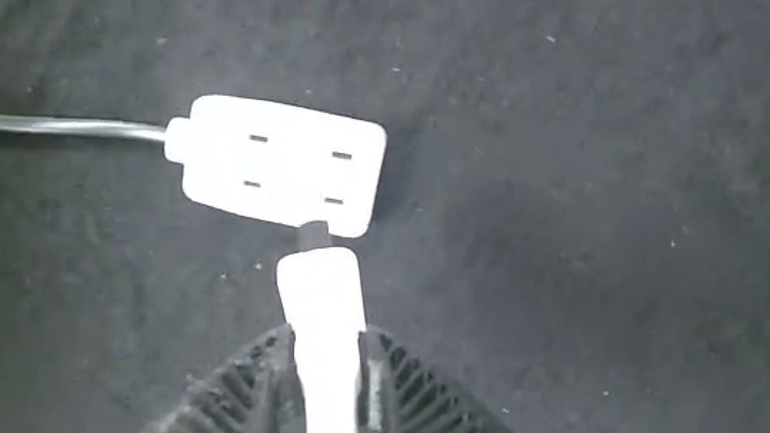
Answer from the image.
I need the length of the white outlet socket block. 5.8 centimeters
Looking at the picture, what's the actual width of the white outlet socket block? 3.1 centimeters
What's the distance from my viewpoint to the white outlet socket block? 16.9 centimeters
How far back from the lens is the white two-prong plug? 12.8 centimeters
